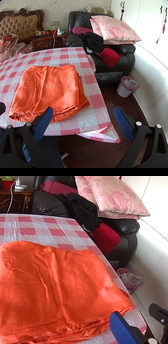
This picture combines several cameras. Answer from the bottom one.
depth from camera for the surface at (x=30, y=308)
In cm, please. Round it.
22 cm
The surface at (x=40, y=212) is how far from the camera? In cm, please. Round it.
78 cm
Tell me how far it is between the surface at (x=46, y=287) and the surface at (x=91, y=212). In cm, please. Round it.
78 cm
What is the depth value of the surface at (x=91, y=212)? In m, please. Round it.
0.92 m
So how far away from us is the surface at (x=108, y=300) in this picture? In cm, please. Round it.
28 cm
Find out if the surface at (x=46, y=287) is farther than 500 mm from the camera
no
